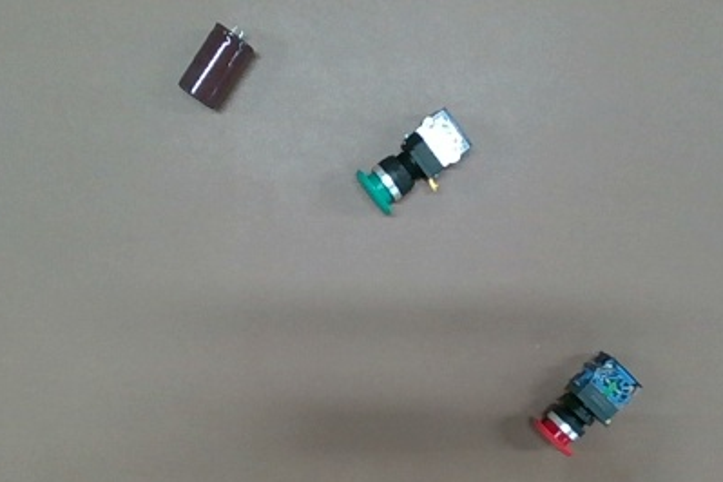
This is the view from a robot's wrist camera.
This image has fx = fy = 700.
The estimate for the length of the purple cylinder is 5.4 centimeters.
The physical width of the purple cylinder comes out to 3.2 centimeters.
The camera's distance to the purple cylinder comes out to 47.5 centimeters.
